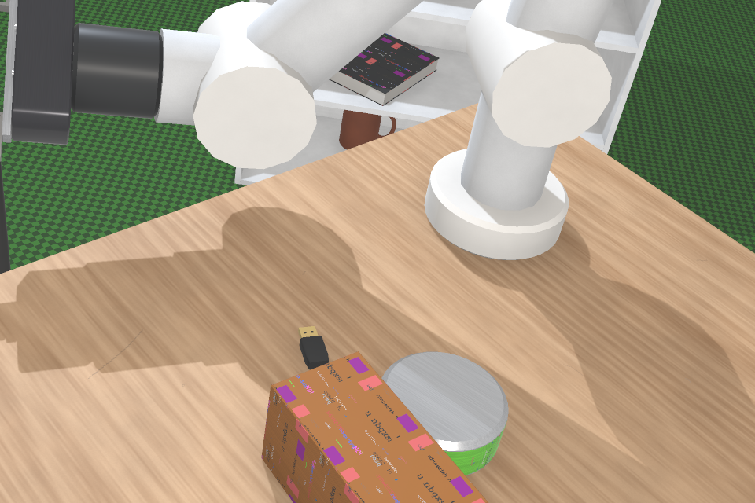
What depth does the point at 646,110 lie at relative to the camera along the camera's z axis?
9.255ft

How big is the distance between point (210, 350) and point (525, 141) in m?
0.28

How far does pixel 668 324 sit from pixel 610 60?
1.52 m

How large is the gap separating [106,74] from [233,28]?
0.10m

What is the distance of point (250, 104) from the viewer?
2.468ft

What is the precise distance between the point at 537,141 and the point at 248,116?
21.4 centimetres

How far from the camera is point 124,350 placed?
71.2cm

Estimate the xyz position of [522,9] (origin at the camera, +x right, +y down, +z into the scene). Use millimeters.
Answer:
(103, -172, 751)

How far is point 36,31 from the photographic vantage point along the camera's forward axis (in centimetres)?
73.0

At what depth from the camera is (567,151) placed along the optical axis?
99.1 centimetres

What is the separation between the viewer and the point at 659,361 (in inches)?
30.93

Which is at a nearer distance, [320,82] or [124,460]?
[124,460]

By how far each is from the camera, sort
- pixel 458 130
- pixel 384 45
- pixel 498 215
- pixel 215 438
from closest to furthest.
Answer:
pixel 215 438
pixel 498 215
pixel 458 130
pixel 384 45

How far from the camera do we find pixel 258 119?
76.1cm

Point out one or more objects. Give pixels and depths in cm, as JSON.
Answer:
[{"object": "can", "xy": [453, 405], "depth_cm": 67.2}]

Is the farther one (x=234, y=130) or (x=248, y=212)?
(x=248, y=212)

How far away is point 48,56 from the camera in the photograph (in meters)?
0.73

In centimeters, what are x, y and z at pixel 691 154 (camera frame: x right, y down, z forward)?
(79.8, -24.7, 268.2)
